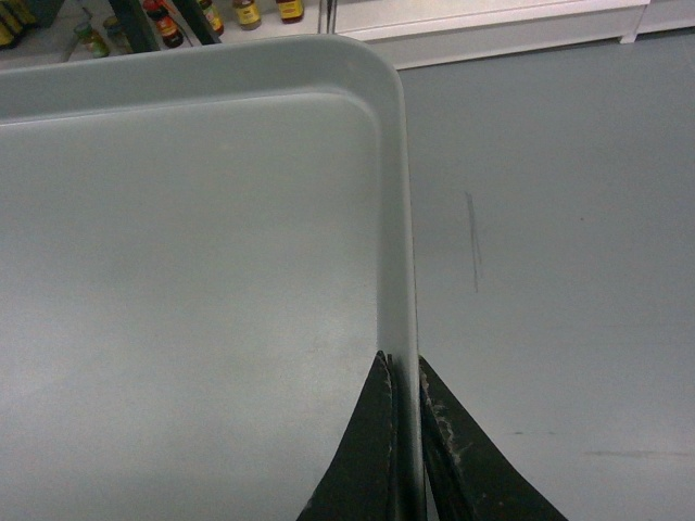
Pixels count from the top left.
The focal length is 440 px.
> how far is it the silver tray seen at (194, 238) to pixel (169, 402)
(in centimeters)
5 centimeters
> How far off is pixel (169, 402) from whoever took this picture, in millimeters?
107 millimeters
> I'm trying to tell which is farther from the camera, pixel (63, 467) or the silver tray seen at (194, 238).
the silver tray seen at (194, 238)
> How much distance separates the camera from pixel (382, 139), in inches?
5 inches
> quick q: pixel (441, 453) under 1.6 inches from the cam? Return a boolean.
false
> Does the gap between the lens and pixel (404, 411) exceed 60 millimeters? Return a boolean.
true
